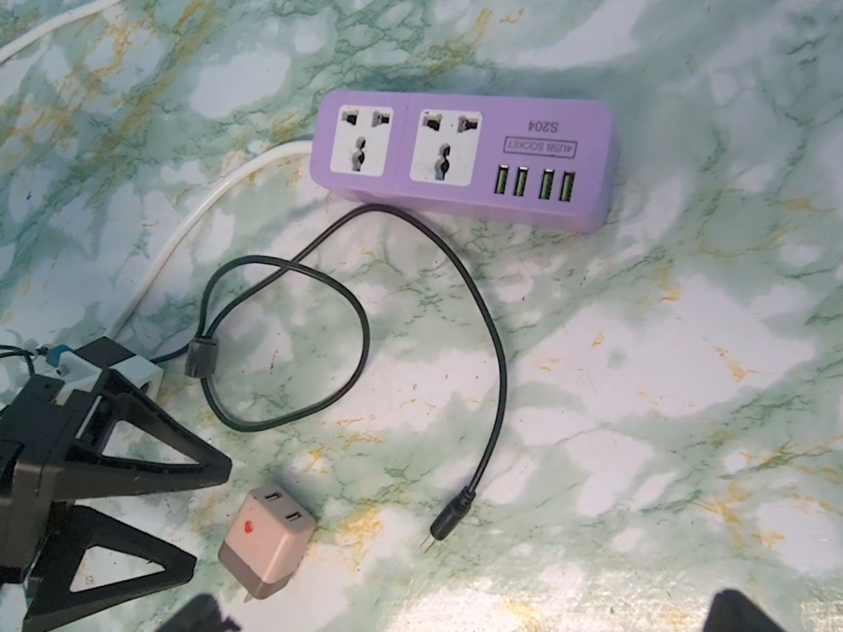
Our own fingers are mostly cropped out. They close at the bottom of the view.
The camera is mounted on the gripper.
[request] Can you tell me the distance from the gripper's fingers to the black plug seen at (460, 505) in metres? Roughly is fine. Leave out the unit.
[reply] 0.16
[request] Can you tell me the distance from the gripper's fingers to the purple power strip seen at (495, 159) in metres? Roughly is fine. Leave out the unit.
[reply] 0.19
